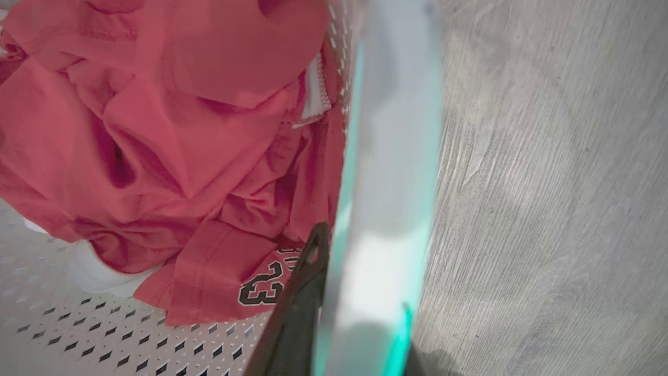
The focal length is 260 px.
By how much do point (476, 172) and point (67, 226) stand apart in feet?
1.14

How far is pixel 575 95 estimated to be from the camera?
222 millimetres

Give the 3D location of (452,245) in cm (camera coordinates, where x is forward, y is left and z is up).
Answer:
(27.8, -13.2, -6.5)

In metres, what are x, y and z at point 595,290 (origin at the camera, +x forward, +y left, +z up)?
(0.266, -0.289, -0.115)

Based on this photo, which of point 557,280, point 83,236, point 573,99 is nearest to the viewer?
point 83,236

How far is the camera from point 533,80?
224 mm

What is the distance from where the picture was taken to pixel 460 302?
299 mm

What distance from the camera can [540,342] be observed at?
0.973 ft

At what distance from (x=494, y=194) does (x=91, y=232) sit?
13.67 inches

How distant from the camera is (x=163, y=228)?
177mm

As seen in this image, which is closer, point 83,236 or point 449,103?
point 83,236

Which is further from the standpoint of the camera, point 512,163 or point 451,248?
point 451,248

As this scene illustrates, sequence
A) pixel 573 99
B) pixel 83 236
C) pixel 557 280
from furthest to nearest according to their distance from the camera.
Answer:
pixel 557 280 → pixel 573 99 → pixel 83 236

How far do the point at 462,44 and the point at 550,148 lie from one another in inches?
5.06

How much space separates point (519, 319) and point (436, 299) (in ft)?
0.32

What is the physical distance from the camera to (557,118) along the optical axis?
0.751ft

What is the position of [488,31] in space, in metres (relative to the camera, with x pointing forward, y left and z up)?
(0.220, -0.138, 0.136)

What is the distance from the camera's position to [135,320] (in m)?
0.19

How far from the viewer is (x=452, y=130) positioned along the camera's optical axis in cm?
24.6

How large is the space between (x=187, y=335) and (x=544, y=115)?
35.7 centimetres

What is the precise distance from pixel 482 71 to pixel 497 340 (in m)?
0.31

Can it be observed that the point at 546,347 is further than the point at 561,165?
Yes

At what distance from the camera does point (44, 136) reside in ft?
0.51
